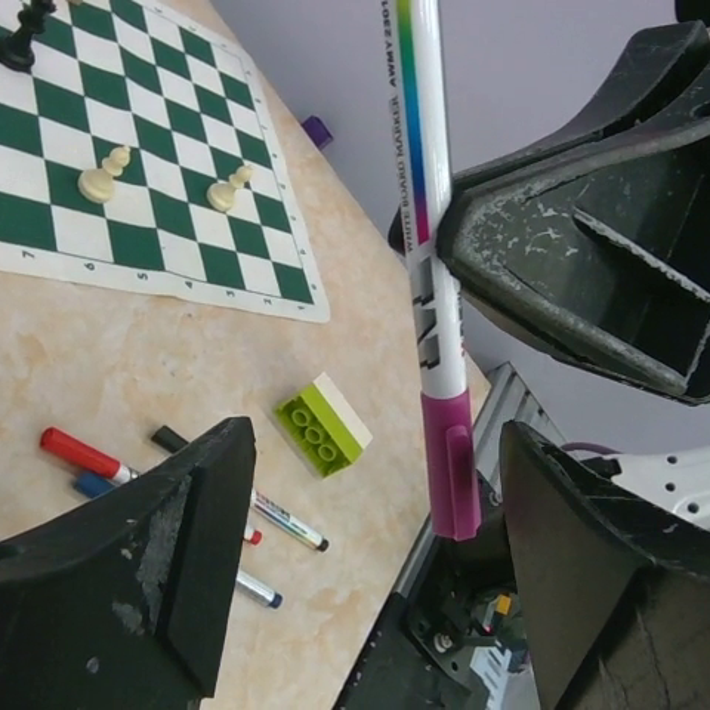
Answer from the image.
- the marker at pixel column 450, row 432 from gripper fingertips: 2.0 cm.
